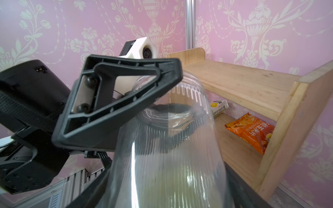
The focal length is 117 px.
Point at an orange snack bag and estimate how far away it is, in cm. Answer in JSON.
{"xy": [250, 131], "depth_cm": 37.3}
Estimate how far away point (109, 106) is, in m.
0.071
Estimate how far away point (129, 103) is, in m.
0.074
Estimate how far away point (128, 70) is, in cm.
8.8
